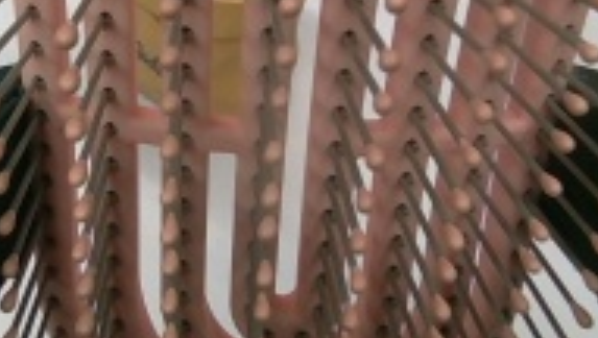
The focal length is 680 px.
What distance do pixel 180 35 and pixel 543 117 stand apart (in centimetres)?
4.6

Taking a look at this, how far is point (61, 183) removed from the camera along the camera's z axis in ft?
0.286

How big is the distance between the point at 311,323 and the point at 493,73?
4.4 cm

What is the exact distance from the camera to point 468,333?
10.0 cm

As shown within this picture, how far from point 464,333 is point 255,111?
43 millimetres

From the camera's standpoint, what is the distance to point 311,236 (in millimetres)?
99

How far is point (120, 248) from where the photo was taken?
0.097m

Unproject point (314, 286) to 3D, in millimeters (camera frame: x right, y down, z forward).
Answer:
(2, 17, 102)

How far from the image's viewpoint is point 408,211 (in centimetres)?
9.6

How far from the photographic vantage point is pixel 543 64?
8.8 cm

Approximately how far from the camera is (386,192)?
9.5 cm

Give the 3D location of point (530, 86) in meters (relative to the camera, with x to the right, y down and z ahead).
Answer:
(0.029, -0.011, 0.089)

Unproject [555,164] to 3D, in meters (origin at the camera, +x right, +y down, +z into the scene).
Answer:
(0.033, -0.001, 0.091)

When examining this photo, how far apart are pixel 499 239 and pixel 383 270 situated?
0.016 metres

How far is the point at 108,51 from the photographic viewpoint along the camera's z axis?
86 millimetres

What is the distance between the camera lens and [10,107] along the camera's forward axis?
8.2 cm

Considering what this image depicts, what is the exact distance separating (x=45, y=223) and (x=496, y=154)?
60mm

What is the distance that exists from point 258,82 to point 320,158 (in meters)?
0.016
